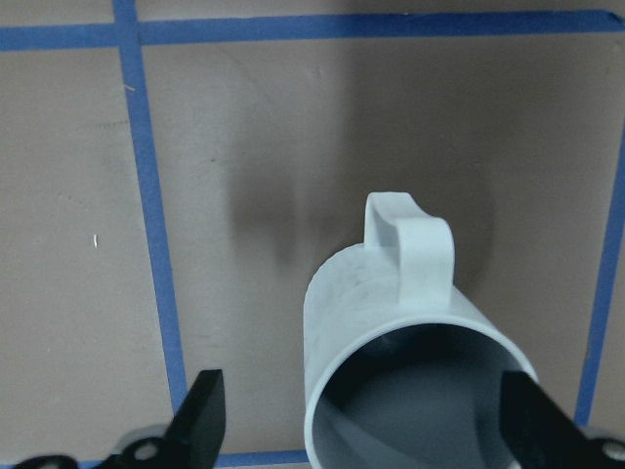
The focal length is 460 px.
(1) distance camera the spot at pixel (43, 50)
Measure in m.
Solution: Around 0.200m.
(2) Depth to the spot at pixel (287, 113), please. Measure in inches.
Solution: Around 8.4in.
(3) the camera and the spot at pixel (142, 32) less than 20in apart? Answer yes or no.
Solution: Yes.
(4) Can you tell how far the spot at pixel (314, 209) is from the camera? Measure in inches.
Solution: Around 9.1in.
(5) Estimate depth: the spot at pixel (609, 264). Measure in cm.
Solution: Around 24.7cm.
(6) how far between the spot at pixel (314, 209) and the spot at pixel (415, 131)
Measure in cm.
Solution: Around 6.2cm.
